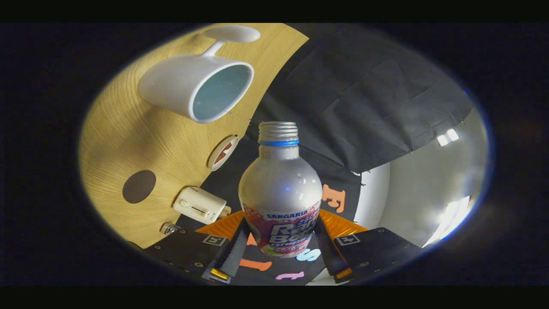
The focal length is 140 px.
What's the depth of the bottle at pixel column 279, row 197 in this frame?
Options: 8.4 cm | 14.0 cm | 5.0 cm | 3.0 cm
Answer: 8.4 cm
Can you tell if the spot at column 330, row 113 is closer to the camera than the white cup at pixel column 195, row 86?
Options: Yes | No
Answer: No
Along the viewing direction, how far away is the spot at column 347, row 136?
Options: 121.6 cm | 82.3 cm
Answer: 82.3 cm
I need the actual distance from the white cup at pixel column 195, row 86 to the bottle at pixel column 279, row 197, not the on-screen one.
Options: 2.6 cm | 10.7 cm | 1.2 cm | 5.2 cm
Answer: 10.7 cm
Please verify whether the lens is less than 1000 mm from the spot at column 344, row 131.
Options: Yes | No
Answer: Yes
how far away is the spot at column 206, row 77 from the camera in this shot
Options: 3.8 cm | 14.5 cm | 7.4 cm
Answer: 7.4 cm
